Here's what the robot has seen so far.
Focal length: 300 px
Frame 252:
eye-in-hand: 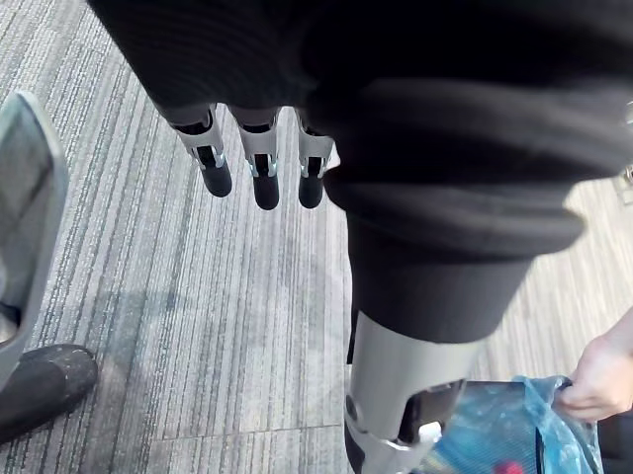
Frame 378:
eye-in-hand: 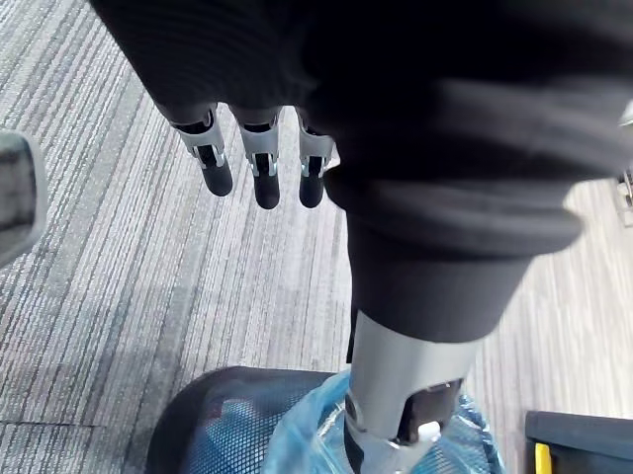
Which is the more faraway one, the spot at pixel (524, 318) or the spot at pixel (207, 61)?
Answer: The spot at pixel (524, 318)
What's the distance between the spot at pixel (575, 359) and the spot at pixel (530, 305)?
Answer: 392 millimeters
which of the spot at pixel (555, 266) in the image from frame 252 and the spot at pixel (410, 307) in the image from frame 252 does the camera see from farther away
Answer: The spot at pixel (555, 266) in the image from frame 252
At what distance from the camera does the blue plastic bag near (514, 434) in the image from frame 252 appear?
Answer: 353 millimeters
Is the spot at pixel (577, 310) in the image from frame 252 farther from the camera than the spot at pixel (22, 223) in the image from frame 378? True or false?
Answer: True
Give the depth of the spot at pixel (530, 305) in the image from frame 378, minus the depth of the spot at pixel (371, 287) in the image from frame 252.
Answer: 834 millimeters
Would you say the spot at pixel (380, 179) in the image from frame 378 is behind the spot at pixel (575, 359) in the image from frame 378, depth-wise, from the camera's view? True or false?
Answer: False
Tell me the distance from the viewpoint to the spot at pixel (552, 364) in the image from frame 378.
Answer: 932 millimeters
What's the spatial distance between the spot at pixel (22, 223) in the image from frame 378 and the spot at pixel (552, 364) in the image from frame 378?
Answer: 1246 millimeters
